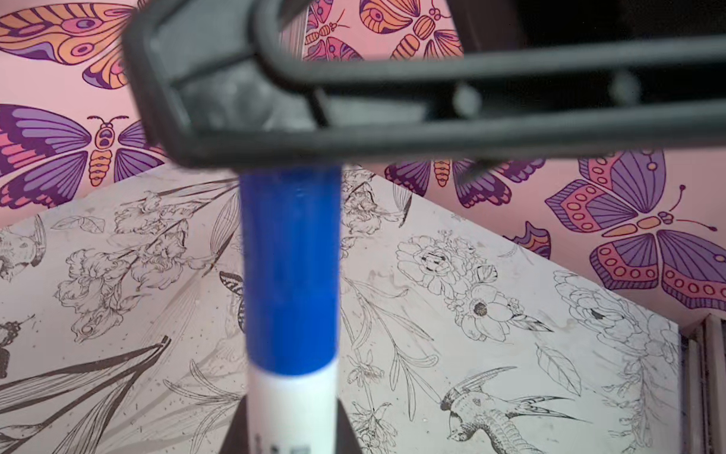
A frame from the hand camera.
does the surface at [591, 303] sit further than 31 cm away from the lens yes
How much farther away does the surface at [472, 217] sit than the surface at [582, 291]? Answer in cm. Round it. 13
Is the surface at [38, 309] less than 20 cm out from the lens? no
In terms of depth, which comes first from the camera: the surface at [600, 187] or the surface at [73, 33]? surface at [73, 33]
